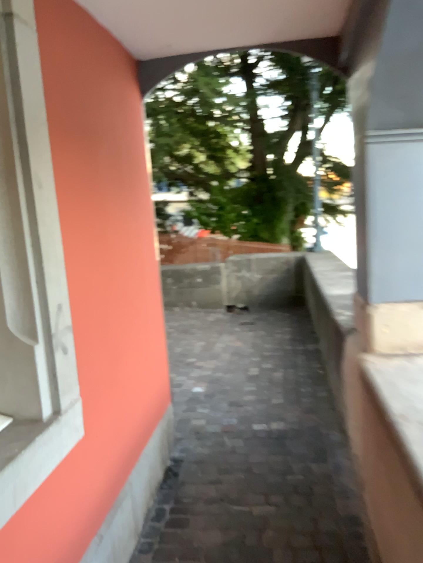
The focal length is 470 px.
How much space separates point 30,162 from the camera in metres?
1.43

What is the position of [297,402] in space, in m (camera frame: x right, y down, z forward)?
(0.61, 0.90, 3.35)

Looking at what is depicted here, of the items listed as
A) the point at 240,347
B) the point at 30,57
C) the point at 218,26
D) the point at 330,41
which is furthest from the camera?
the point at 240,347

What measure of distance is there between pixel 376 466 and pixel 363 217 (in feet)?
3.67

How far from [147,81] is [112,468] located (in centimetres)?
192

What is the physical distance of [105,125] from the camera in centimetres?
204

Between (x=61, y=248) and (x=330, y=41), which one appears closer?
(x=61, y=248)

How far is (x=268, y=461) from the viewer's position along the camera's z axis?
102 inches

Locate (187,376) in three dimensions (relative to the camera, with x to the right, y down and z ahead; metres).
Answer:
(-0.20, 0.87, 4.09)

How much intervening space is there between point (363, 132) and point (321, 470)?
1680 millimetres

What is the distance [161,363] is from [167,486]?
0.64 m

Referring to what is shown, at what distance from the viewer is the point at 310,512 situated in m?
2.13

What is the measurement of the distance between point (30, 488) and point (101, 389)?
22.5 inches

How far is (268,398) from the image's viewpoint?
3.47 meters

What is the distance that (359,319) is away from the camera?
244 cm

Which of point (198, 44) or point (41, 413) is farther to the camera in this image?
point (198, 44)

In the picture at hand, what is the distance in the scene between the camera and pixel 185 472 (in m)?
2.52

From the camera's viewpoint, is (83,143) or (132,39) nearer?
(83,143)

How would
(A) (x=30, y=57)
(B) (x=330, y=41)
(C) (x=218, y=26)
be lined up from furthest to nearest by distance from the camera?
(B) (x=330, y=41) → (C) (x=218, y=26) → (A) (x=30, y=57)

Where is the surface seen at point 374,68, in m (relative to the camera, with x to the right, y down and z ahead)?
(0.63, -0.79, 1.82)

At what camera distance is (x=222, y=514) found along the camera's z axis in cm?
217

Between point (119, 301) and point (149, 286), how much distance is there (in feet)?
0.78

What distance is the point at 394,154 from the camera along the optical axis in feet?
6.63
